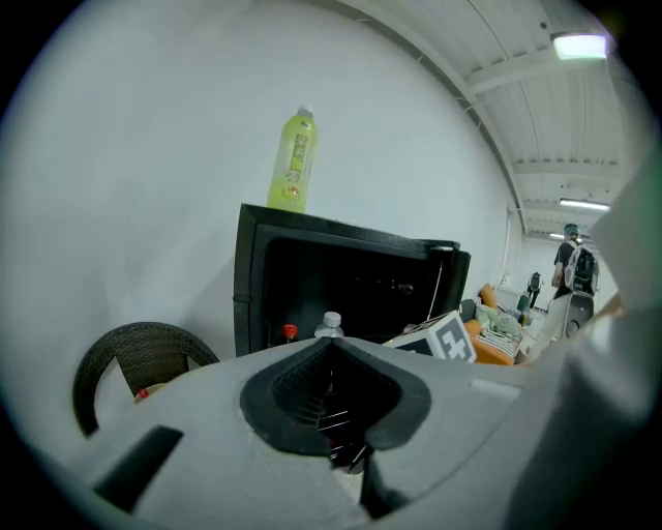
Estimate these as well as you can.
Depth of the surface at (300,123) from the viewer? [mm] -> 200 millimetres
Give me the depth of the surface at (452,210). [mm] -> 953 millimetres
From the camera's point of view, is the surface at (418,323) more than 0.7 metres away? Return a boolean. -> False
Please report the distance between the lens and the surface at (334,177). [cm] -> 58.5 centimetres
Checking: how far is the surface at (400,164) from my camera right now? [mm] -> 703 millimetres
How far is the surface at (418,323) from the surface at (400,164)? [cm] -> 78.3 centimetres
